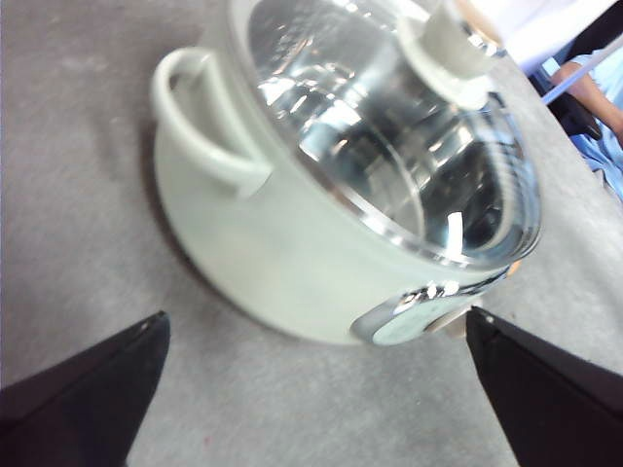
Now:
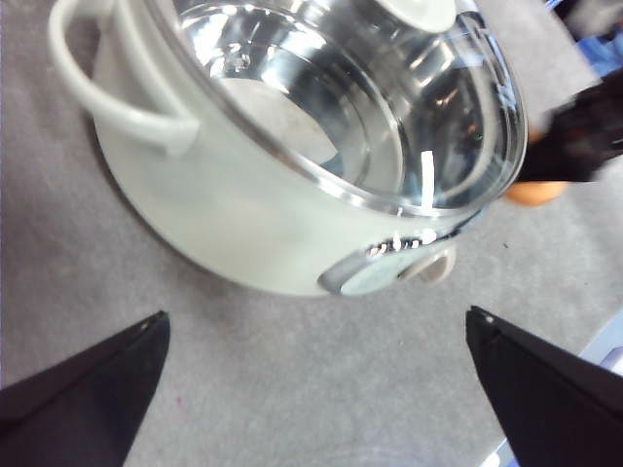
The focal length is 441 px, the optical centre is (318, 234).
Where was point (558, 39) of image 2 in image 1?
[553, 132]
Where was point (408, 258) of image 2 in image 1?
[440, 308]
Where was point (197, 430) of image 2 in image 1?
out of view
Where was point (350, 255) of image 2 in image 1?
[387, 301]
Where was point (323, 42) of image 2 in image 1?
[356, 118]
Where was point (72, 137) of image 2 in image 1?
[127, 180]
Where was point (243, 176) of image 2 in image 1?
[304, 217]
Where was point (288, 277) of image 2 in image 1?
[324, 321]
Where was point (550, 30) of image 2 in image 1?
[546, 123]
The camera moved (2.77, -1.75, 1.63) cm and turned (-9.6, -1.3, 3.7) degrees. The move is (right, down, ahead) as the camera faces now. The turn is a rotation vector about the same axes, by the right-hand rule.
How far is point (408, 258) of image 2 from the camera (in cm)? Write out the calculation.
Match in image 1: (440, 308)
Lens distortion: small
Corrected for the turn = (440, 308) rotated by (9.6, 1.3, -3.7) degrees = (451, 225)
Disparity in x = 451 - 408 = 43 px
Pixels from centre = 451 - 318 = 133 px
Depth = (focal length * move right - pixels from centre * move ahead) / disparity = (441 * 2.77 - 133 * 1.63) / 43 = (1221.57 - 216.79) / 43 = 1004.78 / 43 = 23.4 cm
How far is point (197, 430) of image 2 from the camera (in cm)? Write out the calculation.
Match in image 1: out of view, so can't triangulate
Estimated depth ~ 24.8 cm
